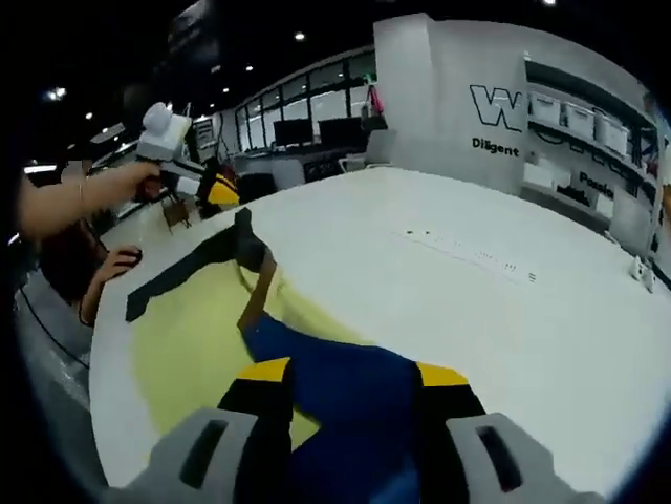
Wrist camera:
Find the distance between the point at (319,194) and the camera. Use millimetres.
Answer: about 611 mm
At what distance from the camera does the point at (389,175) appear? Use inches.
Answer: about 32.2 in
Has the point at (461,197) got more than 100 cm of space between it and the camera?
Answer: no
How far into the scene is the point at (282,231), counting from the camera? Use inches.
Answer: about 16.3 in
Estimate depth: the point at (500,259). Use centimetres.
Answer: about 30.1 cm
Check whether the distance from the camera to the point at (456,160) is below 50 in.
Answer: no
